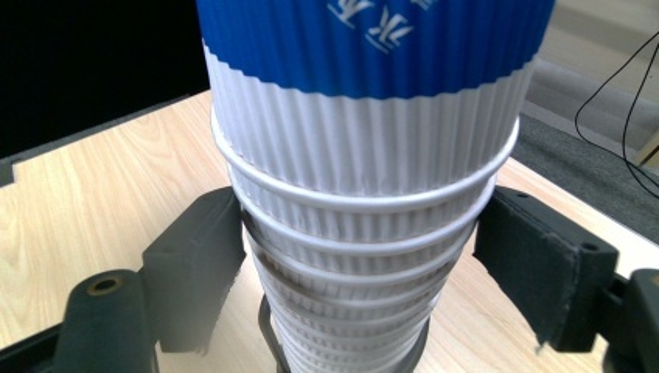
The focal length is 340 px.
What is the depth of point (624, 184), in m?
1.246
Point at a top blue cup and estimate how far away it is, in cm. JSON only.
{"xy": [353, 48], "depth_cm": 4.3}
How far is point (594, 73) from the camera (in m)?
1.287
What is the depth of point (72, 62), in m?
0.657
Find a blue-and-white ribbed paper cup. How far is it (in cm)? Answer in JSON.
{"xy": [369, 89], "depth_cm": 4.7}
